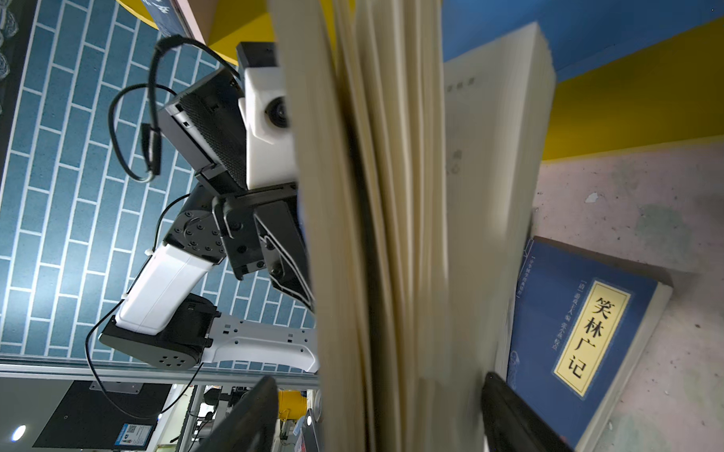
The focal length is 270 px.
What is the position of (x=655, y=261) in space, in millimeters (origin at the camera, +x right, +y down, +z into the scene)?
(244, 27, 209)

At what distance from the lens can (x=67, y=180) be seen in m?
0.635

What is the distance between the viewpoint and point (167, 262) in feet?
0.987

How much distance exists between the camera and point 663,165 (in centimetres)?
22.1

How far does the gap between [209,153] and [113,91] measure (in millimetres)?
645

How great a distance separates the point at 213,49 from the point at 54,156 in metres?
0.597

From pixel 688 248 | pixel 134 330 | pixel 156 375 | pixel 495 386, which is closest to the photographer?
pixel 495 386

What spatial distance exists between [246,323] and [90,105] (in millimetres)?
604

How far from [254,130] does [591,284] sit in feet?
0.985

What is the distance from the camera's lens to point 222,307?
0.757 meters

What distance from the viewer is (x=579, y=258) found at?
25.3 centimetres

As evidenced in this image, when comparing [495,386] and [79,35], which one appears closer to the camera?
[495,386]

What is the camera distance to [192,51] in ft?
2.227

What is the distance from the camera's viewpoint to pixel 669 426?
17.8cm

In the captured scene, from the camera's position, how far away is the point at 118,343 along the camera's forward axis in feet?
1.127

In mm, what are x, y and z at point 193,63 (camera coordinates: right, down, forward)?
(-403, -366, 681)

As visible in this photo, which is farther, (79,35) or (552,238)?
(79,35)

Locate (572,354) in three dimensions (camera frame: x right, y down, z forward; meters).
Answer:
(0.195, 0.111, 0.234)

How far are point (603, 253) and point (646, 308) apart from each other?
64mm

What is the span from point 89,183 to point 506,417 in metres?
0.885

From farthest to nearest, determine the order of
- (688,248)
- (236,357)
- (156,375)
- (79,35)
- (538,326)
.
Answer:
(156,375) > (79,35) > (236,357) > (538,326) > (688,248)

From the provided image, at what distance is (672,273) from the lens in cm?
19.8

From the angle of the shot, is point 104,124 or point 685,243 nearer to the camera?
point 685,243
